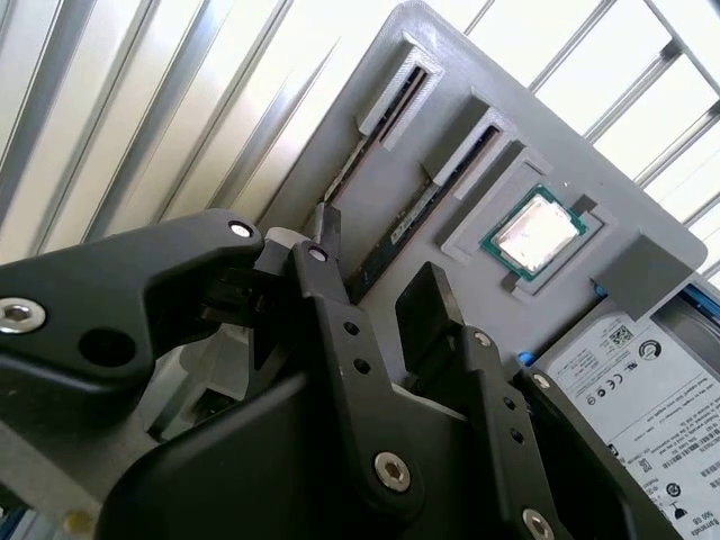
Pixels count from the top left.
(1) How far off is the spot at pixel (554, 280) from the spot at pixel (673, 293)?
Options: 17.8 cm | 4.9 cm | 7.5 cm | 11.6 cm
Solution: 4.9 cm
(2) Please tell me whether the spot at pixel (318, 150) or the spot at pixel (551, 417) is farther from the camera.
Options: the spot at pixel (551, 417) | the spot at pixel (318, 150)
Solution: the spot at pixel (318, 150)
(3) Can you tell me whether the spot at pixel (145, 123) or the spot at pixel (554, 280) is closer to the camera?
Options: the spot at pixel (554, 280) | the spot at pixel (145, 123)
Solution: the spot at pixel (145, 123)
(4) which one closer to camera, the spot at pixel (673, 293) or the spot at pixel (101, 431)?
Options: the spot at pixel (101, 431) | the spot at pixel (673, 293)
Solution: the spot at pixel (101, 431)
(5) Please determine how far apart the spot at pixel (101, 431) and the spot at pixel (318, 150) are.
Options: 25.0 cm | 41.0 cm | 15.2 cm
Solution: 15.2 cm
